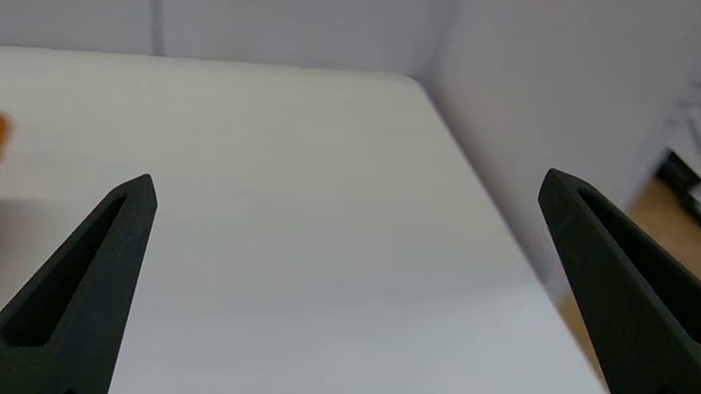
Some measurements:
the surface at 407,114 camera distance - 63cm
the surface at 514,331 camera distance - 39cm
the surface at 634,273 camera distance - 9cm
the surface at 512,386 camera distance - 35cm
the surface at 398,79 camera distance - 70cm
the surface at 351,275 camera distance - 40cm
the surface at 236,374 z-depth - 32cm
